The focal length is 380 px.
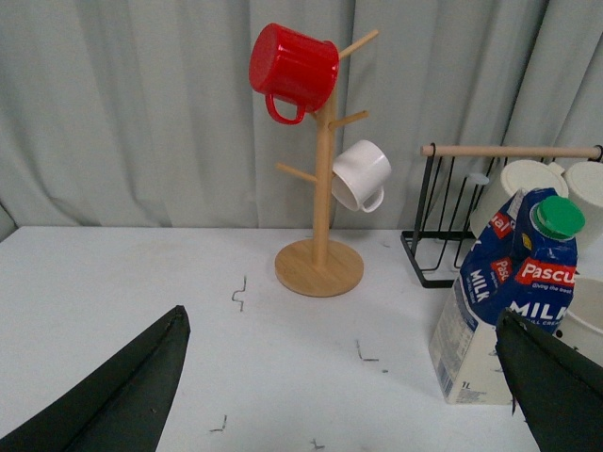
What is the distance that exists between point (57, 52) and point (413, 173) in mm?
498

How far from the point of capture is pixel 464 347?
12.67 inches

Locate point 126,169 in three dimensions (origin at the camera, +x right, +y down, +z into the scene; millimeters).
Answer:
(-260, -92, 557)

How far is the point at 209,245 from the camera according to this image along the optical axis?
1.940 feet

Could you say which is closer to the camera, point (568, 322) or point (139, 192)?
point (568, 322)

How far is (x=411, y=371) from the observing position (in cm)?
39.4

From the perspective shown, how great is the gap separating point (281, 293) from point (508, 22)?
43.3 cm

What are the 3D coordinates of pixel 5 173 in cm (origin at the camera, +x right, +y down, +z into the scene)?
(-45.1, -8.8, 56.6)

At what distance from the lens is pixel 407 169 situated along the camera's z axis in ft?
1.846

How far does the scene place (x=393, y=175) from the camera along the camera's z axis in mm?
567

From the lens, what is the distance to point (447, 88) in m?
0.503

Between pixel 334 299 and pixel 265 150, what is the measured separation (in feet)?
0.747

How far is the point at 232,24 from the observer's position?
0.453m

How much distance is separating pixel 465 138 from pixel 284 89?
30.0 cm

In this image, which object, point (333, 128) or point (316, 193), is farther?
point (316, 193)

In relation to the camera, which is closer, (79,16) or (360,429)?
(360,429)

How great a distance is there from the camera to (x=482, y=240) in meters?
0.350
